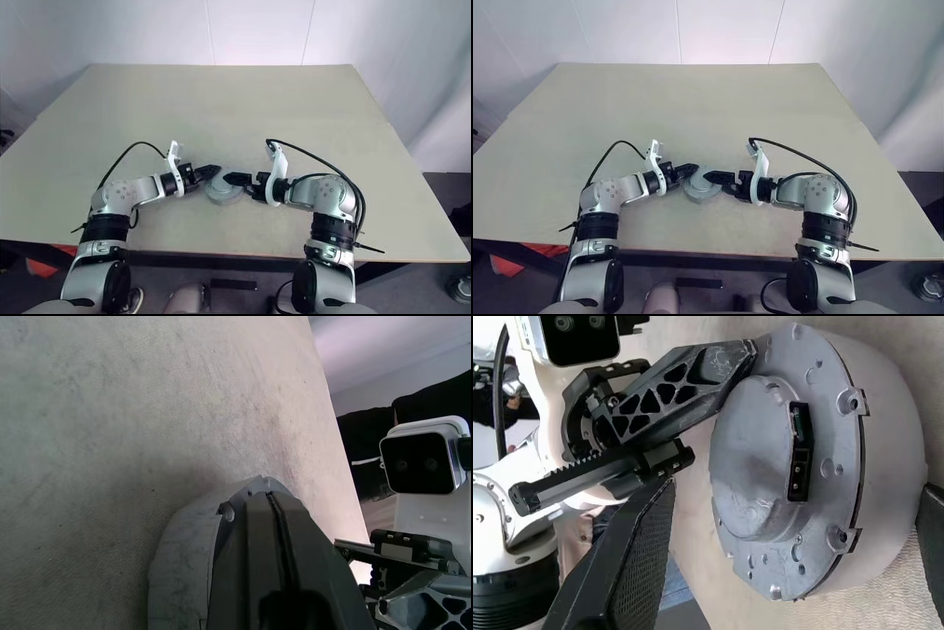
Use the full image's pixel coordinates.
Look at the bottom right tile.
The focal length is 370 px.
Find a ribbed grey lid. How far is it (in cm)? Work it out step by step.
Location: (773, 465)
Opposite edges: (777, 600), (852, 341)
Apparent size = √((852 - 777)² + (600 - 341)²) = 270 px
True size ≈ 8.1 cm
Depth = focal length × true size / apparent size = 370 × 8.1 / 270 = 11.1 cm
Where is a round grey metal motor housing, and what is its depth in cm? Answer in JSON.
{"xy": [830, 485], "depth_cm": 9.5}
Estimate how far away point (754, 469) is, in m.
0.114
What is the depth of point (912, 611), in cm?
11.1
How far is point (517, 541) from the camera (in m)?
0.232
